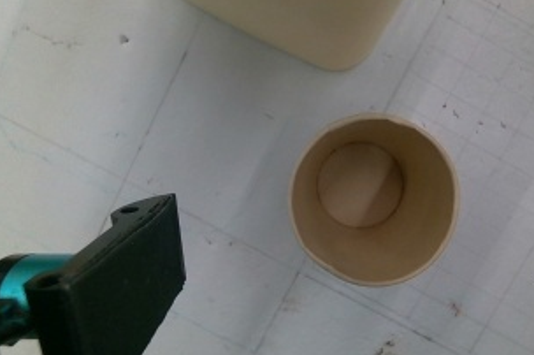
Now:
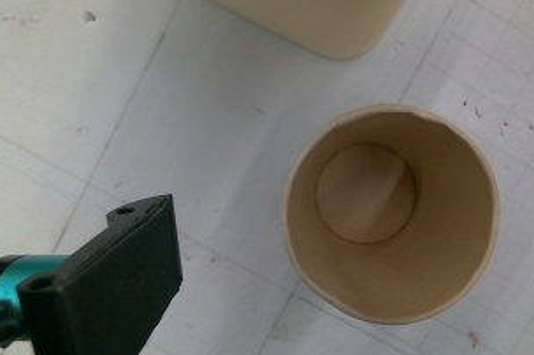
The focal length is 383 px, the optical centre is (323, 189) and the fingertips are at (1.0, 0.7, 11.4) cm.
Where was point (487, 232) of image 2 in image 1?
[450, 214]
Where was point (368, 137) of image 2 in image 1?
[359, 138]
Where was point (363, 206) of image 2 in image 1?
[358, 196]
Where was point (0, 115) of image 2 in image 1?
[51, 123]
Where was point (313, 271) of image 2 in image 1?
[316, 248]
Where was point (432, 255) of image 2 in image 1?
[412, 235]
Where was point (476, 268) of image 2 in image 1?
[441, 242]
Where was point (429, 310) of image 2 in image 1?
[404, 275]
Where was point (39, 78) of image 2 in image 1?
[83, 92]
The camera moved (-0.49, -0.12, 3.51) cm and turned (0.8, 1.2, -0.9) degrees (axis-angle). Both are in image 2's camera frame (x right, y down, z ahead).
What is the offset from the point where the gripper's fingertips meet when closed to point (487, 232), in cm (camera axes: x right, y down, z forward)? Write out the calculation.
In image 1: (450, 214)
Lens distortion: small
With the camera's turn undone = (450, 214) rotated by (-0.8, -1.2, 0.9) degrees = (441, 221)
Parallax in x = 441 - 487 = -46 px
Pixels from centre = 441 - 323 = 118 px
Depth = (focal length * move right - pixels from centre * move ahead) / parallax = (383 * (-0.49) - 118 * 3.51) / (-46) = (-187.67 - 414.18) / (-46) = -601.85 / (-46) = 13.1 cm
Right of the camera = (x - centre x) * depth / focal length = (487 - 323) * 13.1 / 383 = 5.6 cm
Down from the camera = (y - centre y) * depth / focal length = (232 - 189) * 13.1 / 383 = 1.5 cm
Offset = (right, down, depth) - fingertips = (5.6, 1.5, 13.1) - (1.0, 0.7, 11.4) = (4.6, 0.8, 1.7) cm
Between the fingers? maybe
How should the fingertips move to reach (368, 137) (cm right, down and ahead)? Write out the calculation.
In image 1: (359, 138)
Lens distortion: small
With the camera's turn undone = (359, 138) rotated by (-0.8, -1.2, 0.9) degrees = (352, 144)
Parallax in x = 352 - 368 = -16 px
Pixels from centre = 352 - 323 = 29 px
Depth = (focal length * move right - pixels from centre * move ahead) / parallax = (383 * (-0.49) - 29 * 3.51) / (-16) = (-187.67 - 101.79) / (-16) = -289.46 / (-16) = 18.1 cm
Right of the camera = (x - centre x) * depth / focal length = (368 - 323) * 18.1 / 383 = 2.1 cm
Down from the camera = (y - centre y) * depth / focal length = (137 - 189) * 18.1 / 383 = -2.5 cm
Offset = (right, down, depth) - fingertips = (2.1, -2.5, 18.1) - (1.0, 0.7, 11.4) = (1.1, -3.2, 6.7) cm
Between the fingers? no
